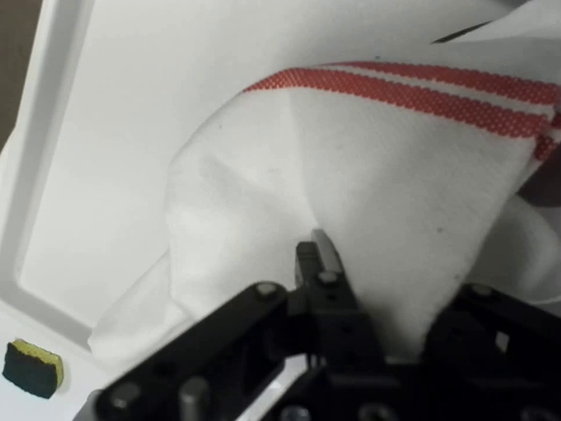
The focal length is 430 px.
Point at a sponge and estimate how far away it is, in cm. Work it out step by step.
Position in the image: (33, 368)
Opposite edges: (4, 357), (62, 382)
Size in the image = √((62 − 4)² + (382 − 357)²) = 63 px
Real size ≈ 7.3 cm
Distance = focal length × real size / size in the image = 430 × 7.3 / 63 = 49.8 cm
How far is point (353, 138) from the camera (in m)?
0.151
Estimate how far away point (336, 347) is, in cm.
9.2
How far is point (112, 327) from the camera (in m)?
0.394
